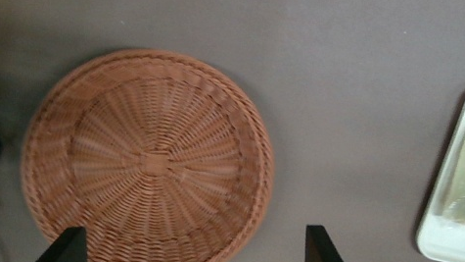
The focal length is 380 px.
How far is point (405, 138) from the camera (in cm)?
53.2
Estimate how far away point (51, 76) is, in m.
0.479
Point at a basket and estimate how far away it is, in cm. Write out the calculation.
Position in the image: (147, 151)
Opposite edges: (51, 90), (245, 243)
Size in pixels = sqrt((245 - 51)^2 + (243 - 90)^2) = 247 px
True size: about 29.5 cm
Depth = focal length * true size / size in pixels = 380 * 29.5 / 247 = 45.4 cm
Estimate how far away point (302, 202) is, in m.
0.529
